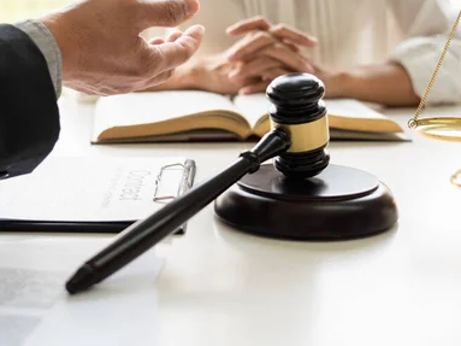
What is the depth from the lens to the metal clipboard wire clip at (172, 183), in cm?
93.6
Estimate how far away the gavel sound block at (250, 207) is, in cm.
80.0
